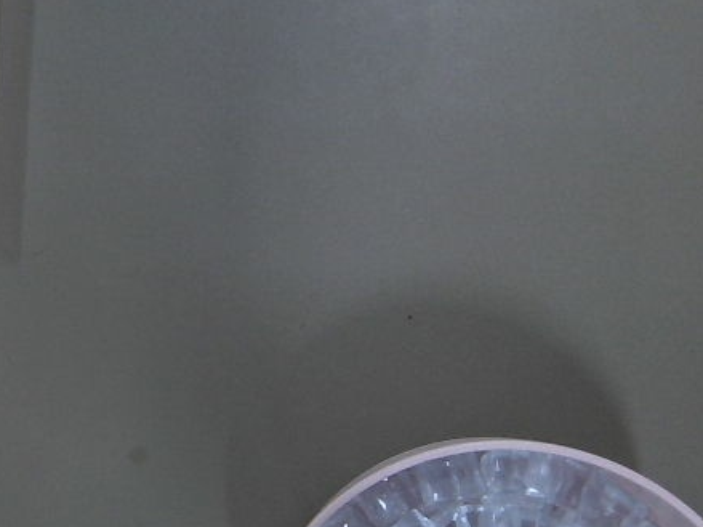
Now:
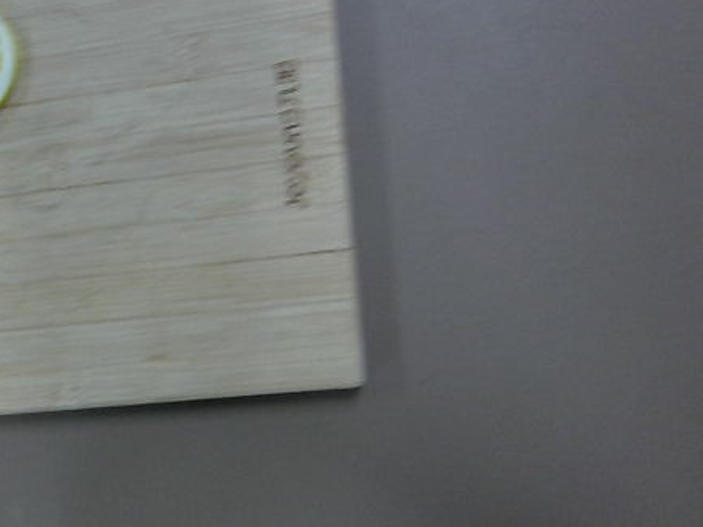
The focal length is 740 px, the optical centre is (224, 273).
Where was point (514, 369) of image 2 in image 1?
[106, 251]
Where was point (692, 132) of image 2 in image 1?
[279, 69]
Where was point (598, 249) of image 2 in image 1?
[188, 158]
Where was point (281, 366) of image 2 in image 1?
out of view
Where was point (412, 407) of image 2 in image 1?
[20, 272]
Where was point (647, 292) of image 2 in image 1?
[221, 201]
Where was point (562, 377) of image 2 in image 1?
[143, 263]
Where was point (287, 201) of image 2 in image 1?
out of view
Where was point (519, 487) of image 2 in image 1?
[95, 351]
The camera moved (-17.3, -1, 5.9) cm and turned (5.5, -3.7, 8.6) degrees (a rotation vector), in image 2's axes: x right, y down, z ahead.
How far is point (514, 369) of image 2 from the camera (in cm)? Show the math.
In image 1: (106, 251)
Lens distortion: small
Without the rotation = (106, 251) rotated by (-5.5, 3.7, -8.6) degrees = (158, 336)
Disparity in x = 158 - 514 = -356 px
Pixels from centre = 158 - 224 = -66 px
Depth = (focal length · move right - pixels from centre · move ahead) / disparity = (740 · (-17.3) - (-66) · 5.9) / (-356) = (-12802 - (-389.4)) / (-356) = -12412.6 / (-356) = 34.9 cm
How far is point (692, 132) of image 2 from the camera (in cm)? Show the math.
In image 1: (279, 69)
Lens distortion: small
Without the rotation = (279, 69) rotated by (-5.5, 3.7, -8.6) degrees = (300, 133)
Disparity in x = 300 - 692 = -392 px
Pixels from centre = 300 - 224 = 76 px
Depth = (focal length · move right - pixels from centre · move ahead) / disparity = (740 · (-17.3) - 76 · 5.9) / (-392) = (-12802 - 448.4) / (-392) = -13250.4 / (-392) = 33.8 cm
